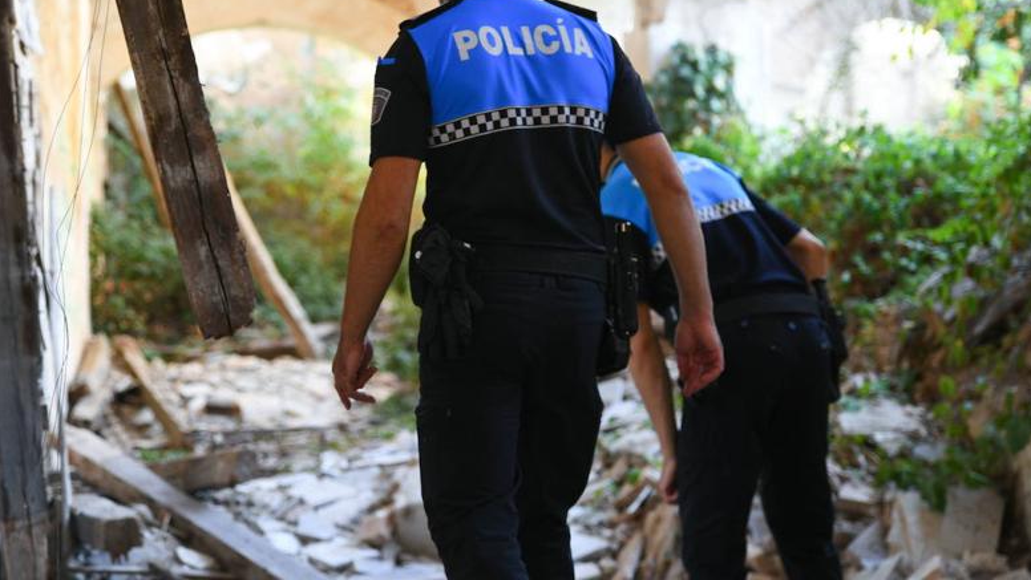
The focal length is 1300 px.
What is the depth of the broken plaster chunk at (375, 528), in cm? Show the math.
Endpoints: (379, 509), (379, 547)
Actual size ~ 15.1 cm
Size in the image = 547 - 509 = 38 px
Distance from the camera = focal length * actual size / size in the image = 1300 * 15.1 / 38 = 516.6 cm
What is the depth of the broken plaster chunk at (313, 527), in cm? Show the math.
Endpoints: (295, 527), (336, 527)
Actual size ~ 17.2 cm
Size in the image = 336 - 295 = 41 px
Distance from the camera = focal length * actual size / size in the image = 1300 * 17.2 / 41 = 545.4 cm
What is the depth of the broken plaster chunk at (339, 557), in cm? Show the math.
Endpoints: (304, 547), (376, 558)
Actual size ~ 28.5 cm
Size in the image = sqrt((376 - 304)**2 + (558 - 547)**2) = 73 px
Distance from the camera = focal length * actual size / size in the image = 1300 * 28.5 / 73 = 507.5 cm
